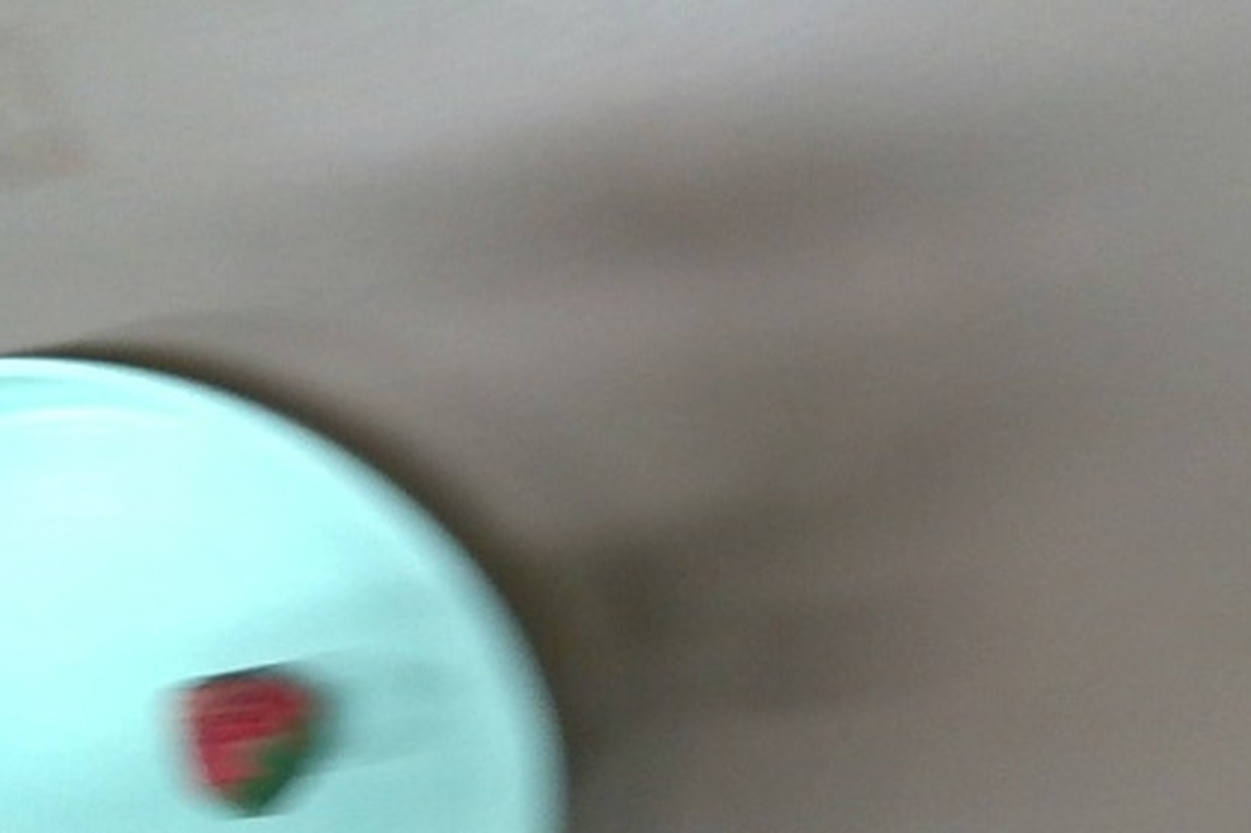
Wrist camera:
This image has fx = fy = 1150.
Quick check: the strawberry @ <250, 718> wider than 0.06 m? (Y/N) N
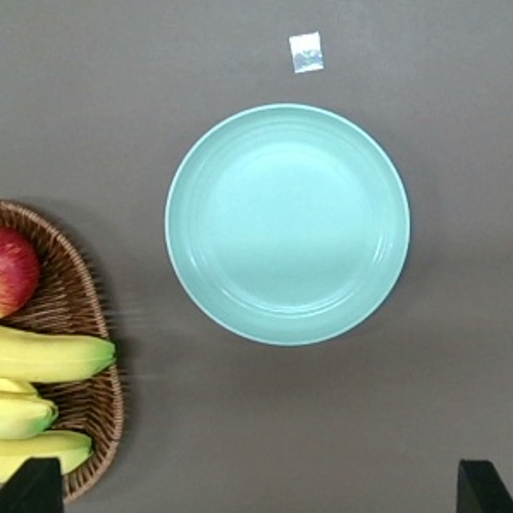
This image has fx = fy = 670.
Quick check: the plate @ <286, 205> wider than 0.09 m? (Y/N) Y
